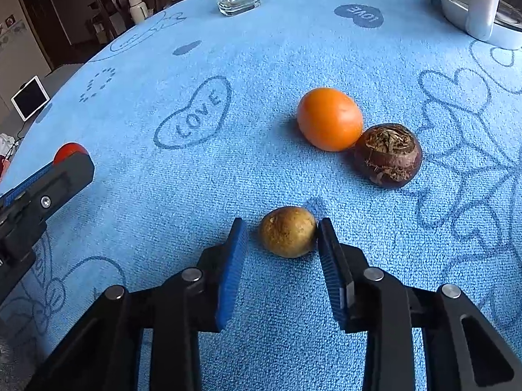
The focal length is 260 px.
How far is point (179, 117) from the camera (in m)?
0.198
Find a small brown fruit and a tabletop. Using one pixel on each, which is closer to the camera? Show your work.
Small brown fruit: at (288, 231), depth ≈ 11.2 cm
Tabletop: at (241, 146), depth ≈ 17.2 cm
Compare the depths: 11.2 < 17.2
Closer: small brown fruit
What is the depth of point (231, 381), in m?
0.086
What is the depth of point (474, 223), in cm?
11.3
